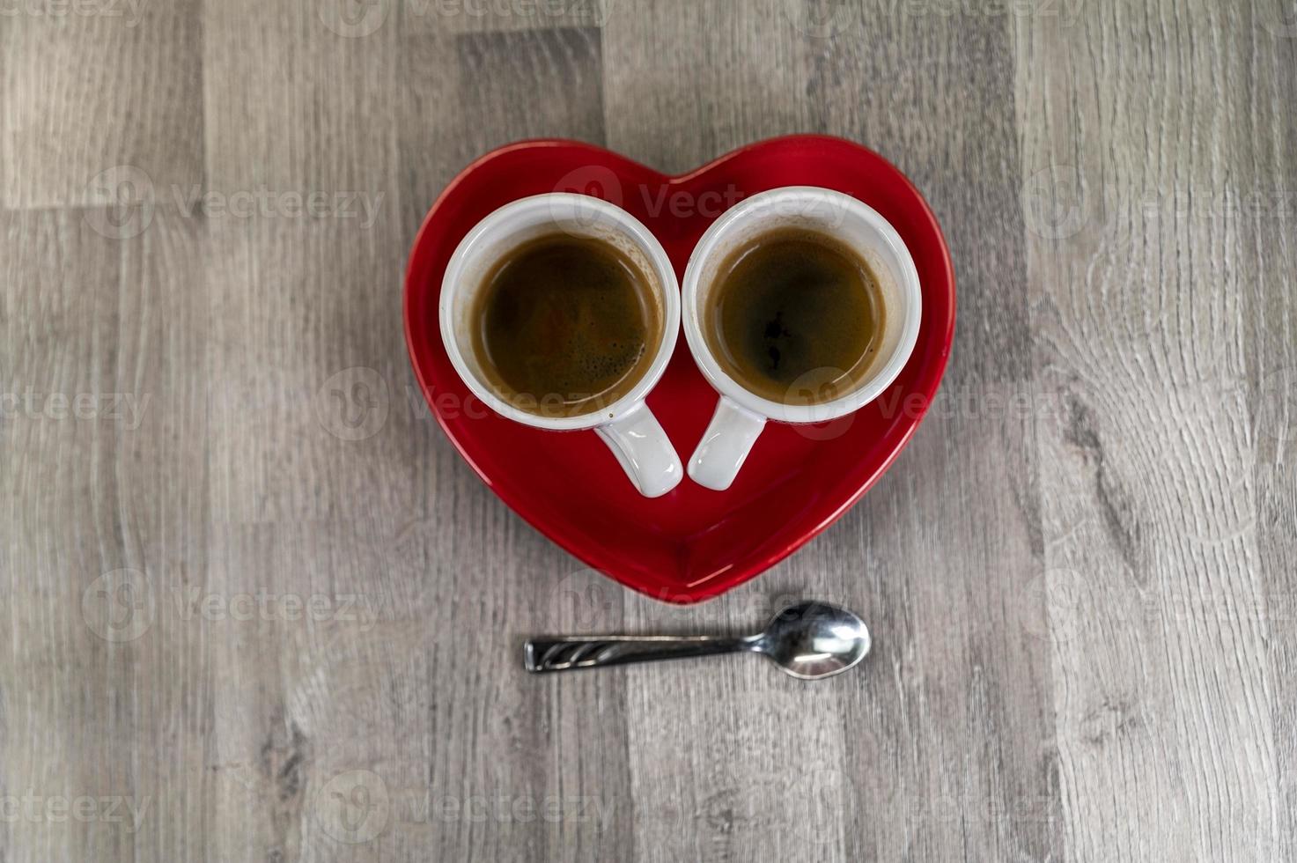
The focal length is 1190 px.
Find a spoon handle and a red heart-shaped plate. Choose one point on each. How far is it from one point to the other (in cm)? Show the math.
Spoon handle: at (622, 649), depth ≈ 38.6 cm
Red heart-shaped plate: at (681, 400), depth ≈ 37.5 cm
Offset in the image plane ≈ 8.3 cm
Depth offset = 38.6 - 37.5 = 1.1 cm
Straight-line distance = sqrt(offset in the image plane^2 + depth offset^2) = sqrt(8.3^2 + 1.1^2) = 8.4 cm
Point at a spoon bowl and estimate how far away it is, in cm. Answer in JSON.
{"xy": [814, 640], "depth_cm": 38.4}
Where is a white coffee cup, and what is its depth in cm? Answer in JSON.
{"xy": [641, 251], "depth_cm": 34.8}
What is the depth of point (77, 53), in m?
0.40
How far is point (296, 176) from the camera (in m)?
0.40
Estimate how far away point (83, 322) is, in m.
0.40
